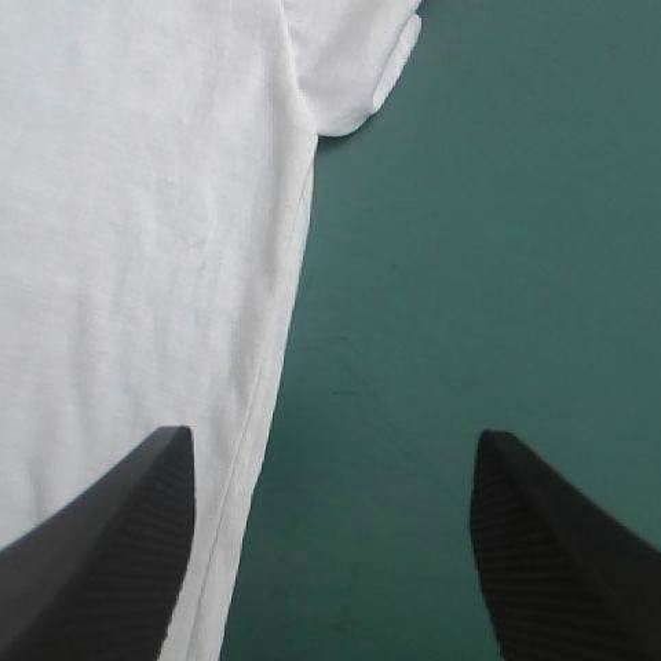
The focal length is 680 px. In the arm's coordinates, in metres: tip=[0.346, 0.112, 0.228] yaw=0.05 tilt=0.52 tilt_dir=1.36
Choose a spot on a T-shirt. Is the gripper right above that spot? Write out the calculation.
T-shirt: at (101, 159)
Where the gripper would land: (275, 430)
Error right in the image ≈ -0.070 m
Error up in the image ≈ 0.101 m
Image right, in the arm's axes = (cos(yaw), sin(yaw)) = (cos(0.05), sin(0.05)) = (0.999, 0.050)
Image up, in the arm's axes = (-sin(yaw), cos(yaw)) = (-0.050, 0.999)
Move = error right × image right + error up × image up = -0.070 × (0.999, 0.050) + 0.101 × (-0.050, 0.999) = (-0.075, 0.097) m
New position = tip + move = (0.346, 0.112) + (-0.075, 0.097) = (0.271, 0.209) m
Length of the move = √((-0.075)² + 0.097²) = 0.123 m
Lined up (within 0.02 m)? 0.123 ≥ 0.02, so no
